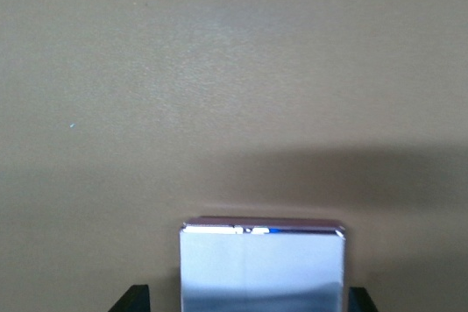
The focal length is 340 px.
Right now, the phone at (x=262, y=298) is 1.2 centimeters from the gripper tips.
